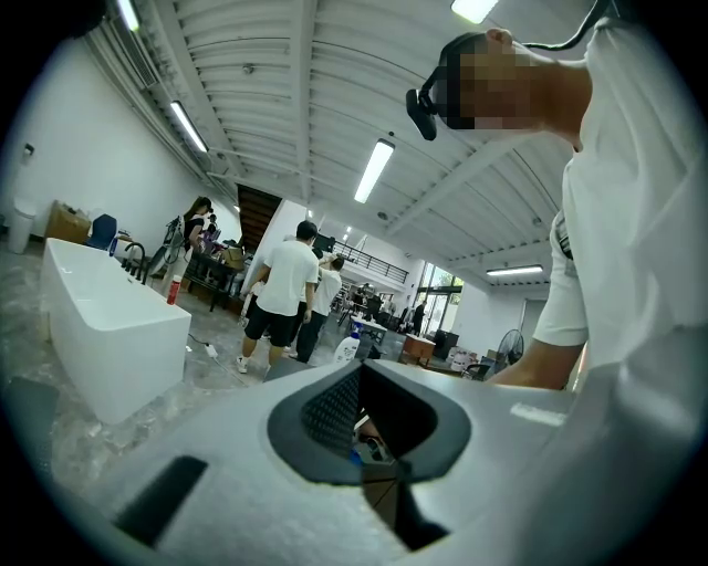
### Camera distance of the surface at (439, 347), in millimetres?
4515 millimetres

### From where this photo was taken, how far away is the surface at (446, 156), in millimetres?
1511 millimetres

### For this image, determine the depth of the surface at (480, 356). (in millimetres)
3853 millimetres

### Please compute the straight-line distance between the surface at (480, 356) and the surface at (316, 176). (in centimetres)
596.3 centimetres

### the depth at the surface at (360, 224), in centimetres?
360.1 centimetres

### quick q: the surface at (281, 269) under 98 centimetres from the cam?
No

